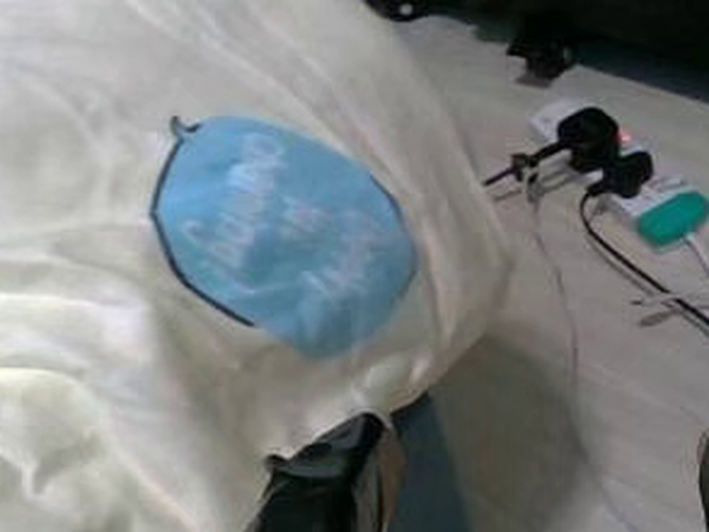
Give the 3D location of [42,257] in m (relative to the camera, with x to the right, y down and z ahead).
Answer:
(-0.084, -0.002, 0.274)

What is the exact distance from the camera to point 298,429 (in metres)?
0.305

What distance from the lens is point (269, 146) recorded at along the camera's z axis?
12.66 inches

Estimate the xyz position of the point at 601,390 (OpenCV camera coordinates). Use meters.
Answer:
(0.188, 0.095, 0.728)

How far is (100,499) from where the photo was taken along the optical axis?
261 millimetres

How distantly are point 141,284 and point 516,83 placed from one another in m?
0.755

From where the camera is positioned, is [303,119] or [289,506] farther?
[303,119]

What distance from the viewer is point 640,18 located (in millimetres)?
848

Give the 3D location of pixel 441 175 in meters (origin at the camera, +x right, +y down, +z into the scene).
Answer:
(0.033, -0.034, 0.371)

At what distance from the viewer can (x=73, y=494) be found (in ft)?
0.846

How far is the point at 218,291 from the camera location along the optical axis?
29.0 centimetres

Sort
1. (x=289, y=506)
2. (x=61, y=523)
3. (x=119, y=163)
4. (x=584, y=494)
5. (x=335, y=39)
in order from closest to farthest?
(x=289, y=506)
(x=61, y=523)
(x=119, y=163)
(x=335, y=39)
(x=584, y=494)

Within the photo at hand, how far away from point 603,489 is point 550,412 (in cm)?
7.9

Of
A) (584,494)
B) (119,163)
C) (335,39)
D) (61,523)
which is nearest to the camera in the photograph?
(61,523)

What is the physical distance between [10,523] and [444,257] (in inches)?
6.93

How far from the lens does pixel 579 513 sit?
66.0 cm

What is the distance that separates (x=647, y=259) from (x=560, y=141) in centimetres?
13.4

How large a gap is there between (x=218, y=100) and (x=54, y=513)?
0.464ft

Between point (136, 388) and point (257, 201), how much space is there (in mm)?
75

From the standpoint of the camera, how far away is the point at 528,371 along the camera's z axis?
758 mm

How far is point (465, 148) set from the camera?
0.392 metres

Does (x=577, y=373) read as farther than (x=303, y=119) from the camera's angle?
Yes

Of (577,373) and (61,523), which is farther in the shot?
(577,373)
